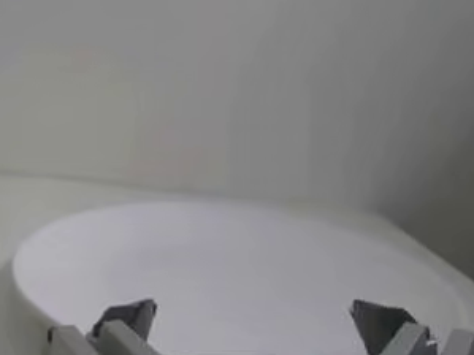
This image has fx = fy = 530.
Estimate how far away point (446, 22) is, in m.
0.727
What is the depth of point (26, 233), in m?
0.475
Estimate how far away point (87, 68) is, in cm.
67.5
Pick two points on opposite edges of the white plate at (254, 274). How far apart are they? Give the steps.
Actual span ~ 30.7 cm
Edges: (14, 276), (447, 284)
Apparent span = sqrt((447 - 14)**2 + (284 - 276)**2) = 433 px
